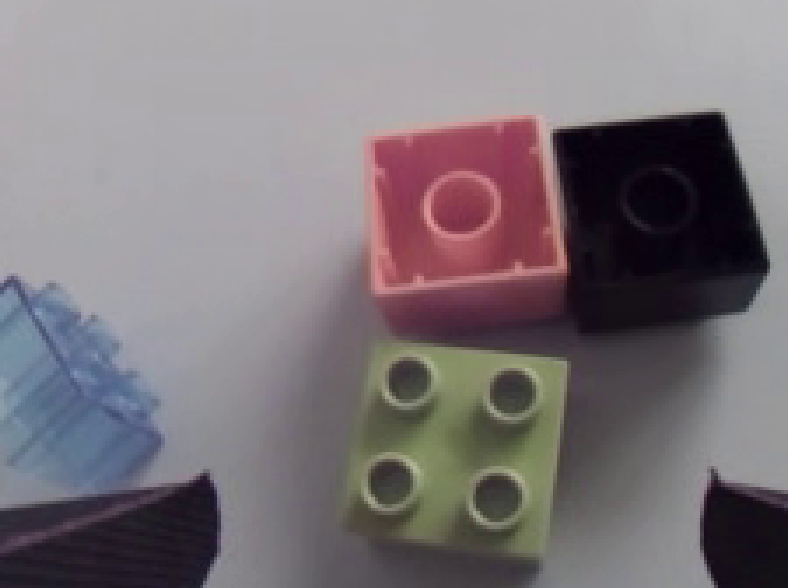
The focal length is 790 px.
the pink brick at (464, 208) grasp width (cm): 3.2
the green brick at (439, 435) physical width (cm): 3.1
